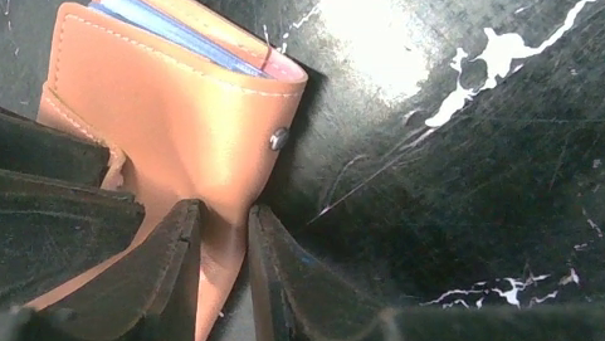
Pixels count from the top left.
How far into the scene is the card holder @ (188, 118), counting from the camera? A rough figure will do. -> 0.14 meters
Left/right offset of the card holder @ (188, 118) with respect to the end effector? A rough figure will do. -> Left: 0.01 meters
